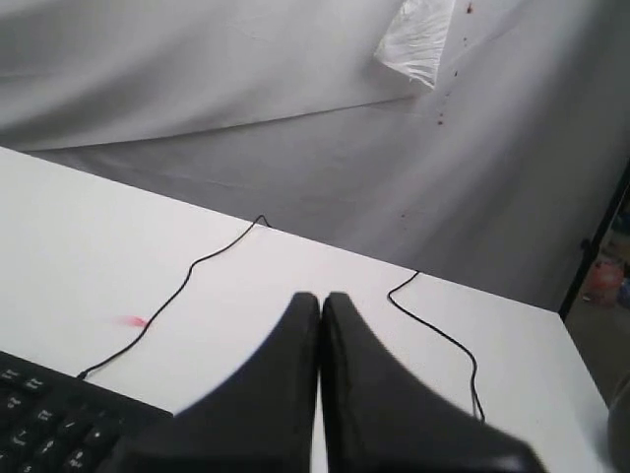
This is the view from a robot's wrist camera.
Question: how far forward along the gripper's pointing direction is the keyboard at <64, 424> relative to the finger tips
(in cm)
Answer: 14.7 centimetres or so.

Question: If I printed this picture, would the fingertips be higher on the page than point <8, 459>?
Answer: Yes.

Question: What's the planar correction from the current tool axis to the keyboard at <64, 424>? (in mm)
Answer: Aligning the claw with the keyboard at <64, 424> in the tool frame takes 159 millimetres to the left and 159 millimetres down.

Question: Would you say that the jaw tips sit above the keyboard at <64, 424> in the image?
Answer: Yes.

